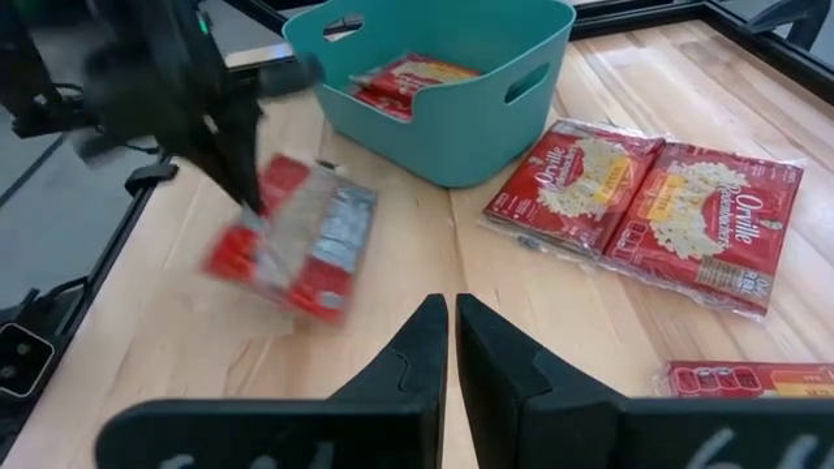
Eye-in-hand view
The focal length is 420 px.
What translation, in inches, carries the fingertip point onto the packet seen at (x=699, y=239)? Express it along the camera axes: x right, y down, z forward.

7.9, -0.7, 7.8

